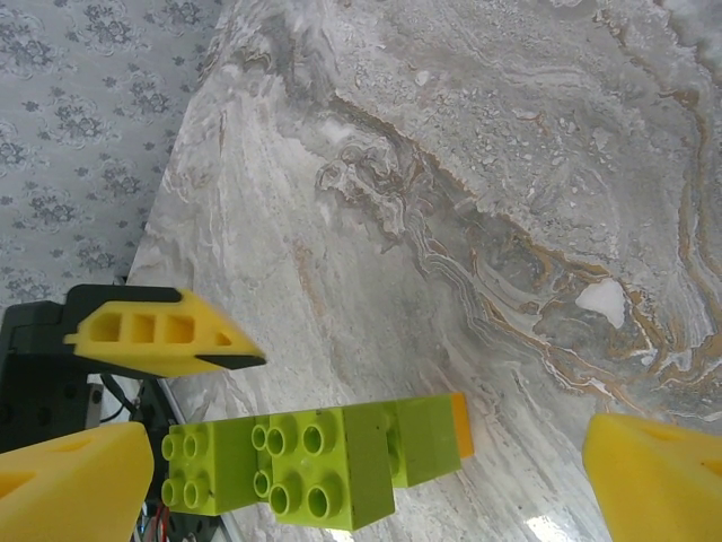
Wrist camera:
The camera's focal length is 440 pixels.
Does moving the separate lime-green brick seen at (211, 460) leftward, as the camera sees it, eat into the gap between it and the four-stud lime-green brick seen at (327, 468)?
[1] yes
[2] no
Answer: 2
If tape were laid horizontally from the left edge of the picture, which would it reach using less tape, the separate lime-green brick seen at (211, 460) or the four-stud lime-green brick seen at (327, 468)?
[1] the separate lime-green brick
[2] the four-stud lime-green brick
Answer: 1
